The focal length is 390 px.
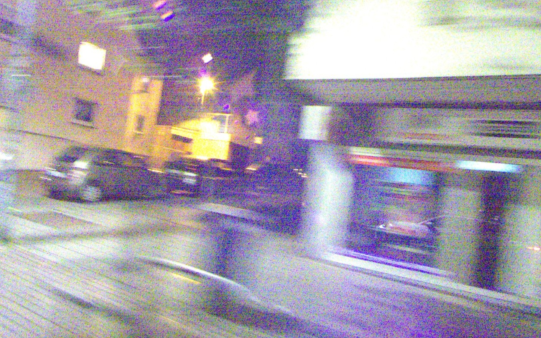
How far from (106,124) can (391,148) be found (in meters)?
17.2

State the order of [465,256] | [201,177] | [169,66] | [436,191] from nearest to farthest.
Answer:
[169,66] < [465,256] < [436,191] < [201,177]

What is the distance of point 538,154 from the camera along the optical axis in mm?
6044

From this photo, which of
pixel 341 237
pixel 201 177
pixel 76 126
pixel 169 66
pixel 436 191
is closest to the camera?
pixel 169 66

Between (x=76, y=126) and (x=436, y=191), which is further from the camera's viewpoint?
(x=76, y=126)

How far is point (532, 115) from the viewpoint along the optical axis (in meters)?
6.04

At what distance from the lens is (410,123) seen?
6890 mm

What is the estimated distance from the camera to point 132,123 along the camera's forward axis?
22.1 m

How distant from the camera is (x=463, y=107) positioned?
21.7ft

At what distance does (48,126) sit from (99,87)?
130 inches

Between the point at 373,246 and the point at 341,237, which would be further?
the point at 373,246

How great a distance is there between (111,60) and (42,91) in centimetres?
403

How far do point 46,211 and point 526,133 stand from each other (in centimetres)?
935

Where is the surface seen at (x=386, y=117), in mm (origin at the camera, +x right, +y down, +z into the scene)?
(2082, -896, 7093)

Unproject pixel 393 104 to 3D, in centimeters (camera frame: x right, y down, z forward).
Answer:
(224, -112, 718)

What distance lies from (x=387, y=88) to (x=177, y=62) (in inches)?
165

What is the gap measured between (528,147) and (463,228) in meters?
1.54

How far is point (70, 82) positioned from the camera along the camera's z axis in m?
18.5

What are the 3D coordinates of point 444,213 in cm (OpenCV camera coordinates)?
(479, 119, 1084)

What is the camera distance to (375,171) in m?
10.2

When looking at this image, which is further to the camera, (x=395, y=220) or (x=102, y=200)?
(x=102, y=200)

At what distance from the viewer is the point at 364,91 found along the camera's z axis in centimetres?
663

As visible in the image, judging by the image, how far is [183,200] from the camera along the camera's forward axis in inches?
502
